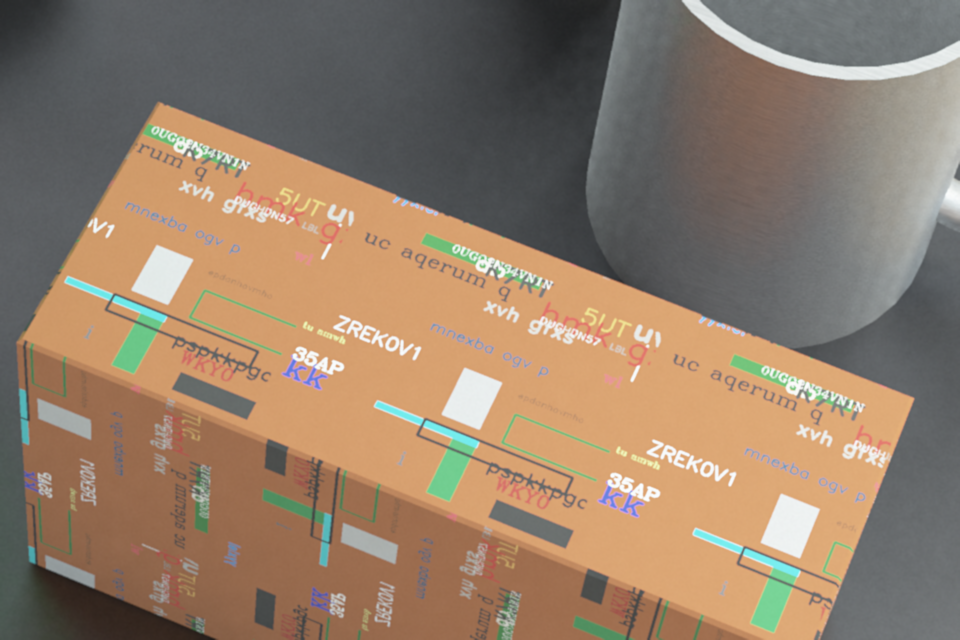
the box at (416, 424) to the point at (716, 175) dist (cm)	10.6
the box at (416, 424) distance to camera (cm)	60.3
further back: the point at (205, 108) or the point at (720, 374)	point at (205, 108)
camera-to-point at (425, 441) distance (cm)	60.1
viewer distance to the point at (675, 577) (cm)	59.1
